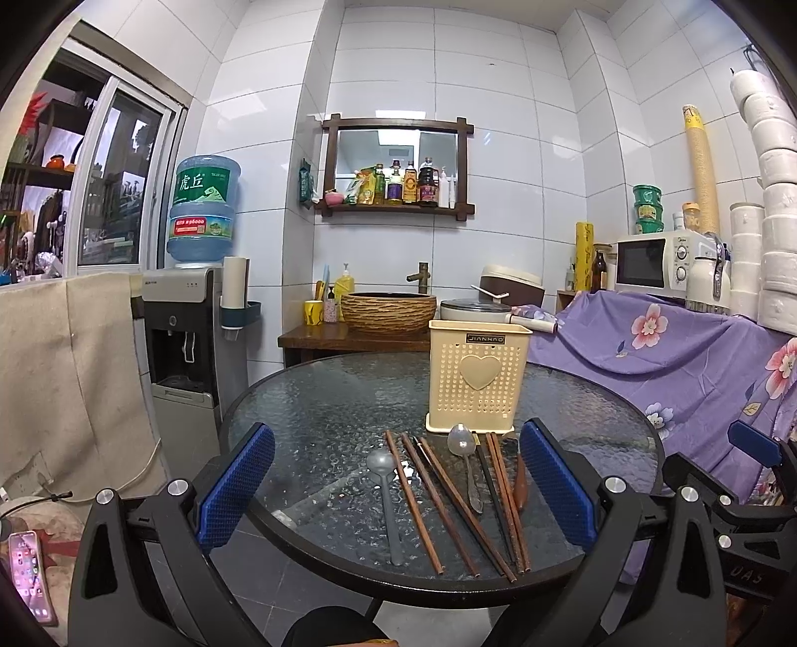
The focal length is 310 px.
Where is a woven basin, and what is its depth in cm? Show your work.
Pixel: (377, 313)
Opposite edges: (342, 313), (434, 313)
Size in the image = 434 − 342 = 92 px
Real size ≈ 34.7 cm
Depth = focal length × real size ÷ size in the image = 310 × 34.7 ÷ 92 = 116.9 cm
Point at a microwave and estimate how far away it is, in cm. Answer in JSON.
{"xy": [654, 264], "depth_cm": 82.7}
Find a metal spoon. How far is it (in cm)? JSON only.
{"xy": [380, 461], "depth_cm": 33.8}
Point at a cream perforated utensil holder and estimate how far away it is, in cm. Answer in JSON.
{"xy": [477, 360], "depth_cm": 39.8}
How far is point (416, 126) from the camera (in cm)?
128.4
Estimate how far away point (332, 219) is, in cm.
141.8
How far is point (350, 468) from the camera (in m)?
0.333
